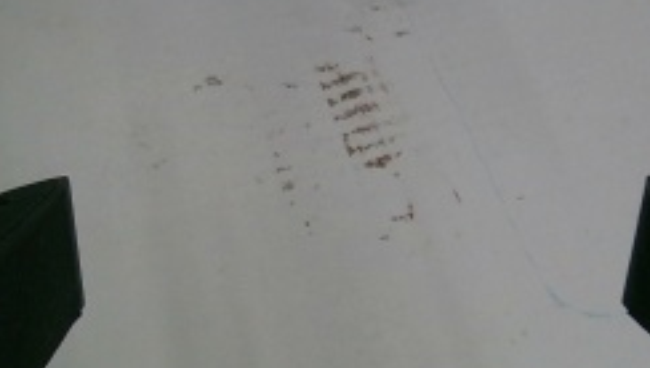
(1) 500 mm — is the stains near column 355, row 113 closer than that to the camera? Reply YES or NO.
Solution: YES
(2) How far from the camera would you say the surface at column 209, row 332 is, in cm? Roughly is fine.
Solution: Approximately 27 cm.
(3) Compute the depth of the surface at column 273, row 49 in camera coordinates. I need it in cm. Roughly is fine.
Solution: 34 cm or so.
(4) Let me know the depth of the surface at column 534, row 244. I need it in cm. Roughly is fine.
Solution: Close to 33 cm.
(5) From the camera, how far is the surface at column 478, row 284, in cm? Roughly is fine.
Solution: 31 cm, roughly.
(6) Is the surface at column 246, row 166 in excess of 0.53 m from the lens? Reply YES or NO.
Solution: NO
